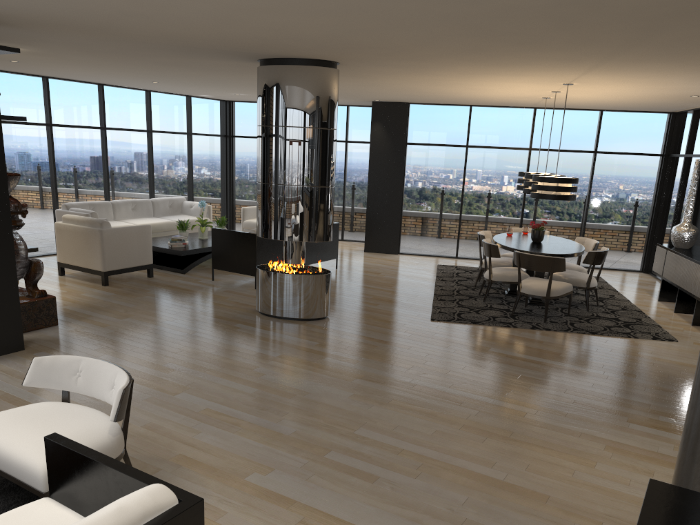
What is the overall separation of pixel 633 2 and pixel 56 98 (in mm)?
8888

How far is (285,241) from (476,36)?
3054 millimetres

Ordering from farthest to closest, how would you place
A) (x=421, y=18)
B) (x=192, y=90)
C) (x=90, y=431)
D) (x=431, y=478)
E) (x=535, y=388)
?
(x=192, y=90), (x=535, y=388), (x=421, y=18), (x=431, y=478), (x=90, y=431)

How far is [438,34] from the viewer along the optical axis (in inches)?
186

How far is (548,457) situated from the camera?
388 cm

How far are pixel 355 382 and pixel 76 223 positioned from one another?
16.7 feet

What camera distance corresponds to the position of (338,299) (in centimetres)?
792

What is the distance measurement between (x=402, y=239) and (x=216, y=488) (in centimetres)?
869

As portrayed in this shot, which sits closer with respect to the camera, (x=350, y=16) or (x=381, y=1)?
(x=381, y=1)

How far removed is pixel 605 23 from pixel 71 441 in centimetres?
393

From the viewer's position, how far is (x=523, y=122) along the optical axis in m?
11.0

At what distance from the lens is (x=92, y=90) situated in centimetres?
1035

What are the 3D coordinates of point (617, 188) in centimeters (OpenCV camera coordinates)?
(470, -128, 1086)

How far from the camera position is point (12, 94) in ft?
30.3

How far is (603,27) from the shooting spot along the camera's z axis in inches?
165

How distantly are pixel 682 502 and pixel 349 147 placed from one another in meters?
11.7

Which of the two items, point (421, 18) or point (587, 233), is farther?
point (587, 233)

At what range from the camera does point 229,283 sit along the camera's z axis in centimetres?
849

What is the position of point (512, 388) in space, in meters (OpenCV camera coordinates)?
(1.37, 1.06, 5.08)

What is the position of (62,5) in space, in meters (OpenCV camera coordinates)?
(-1.96, -1.75, 4.34)

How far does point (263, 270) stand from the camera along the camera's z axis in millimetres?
6964

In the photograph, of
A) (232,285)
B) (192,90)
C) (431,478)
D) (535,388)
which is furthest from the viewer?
(192,90)

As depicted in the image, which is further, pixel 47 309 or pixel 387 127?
pixel 387 127
